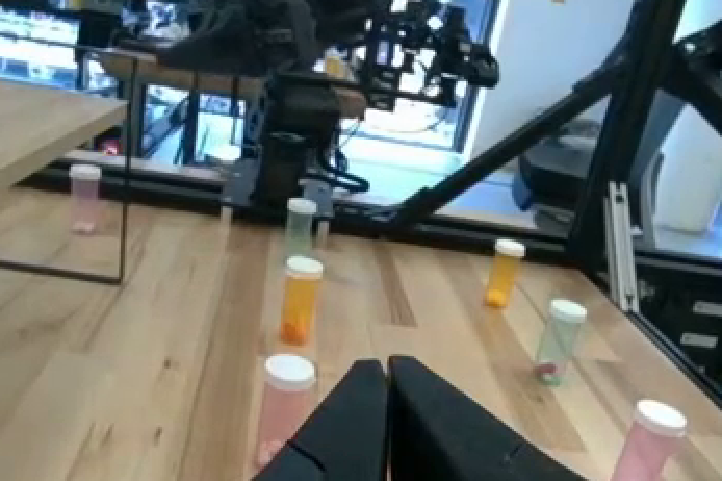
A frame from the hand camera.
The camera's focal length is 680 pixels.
- Which would be the incorrect pick if the instruction was 'take the one on the left in this view', the small orange bottle at 302,267 or the pink bottle at 658,429?
- The pink bottle.
- With x increasing rightward in the image, would sorting the list [the pink bottle at 658,429, the small orange bottle at 302,267] by ascending x leave it unchanged?
- No.
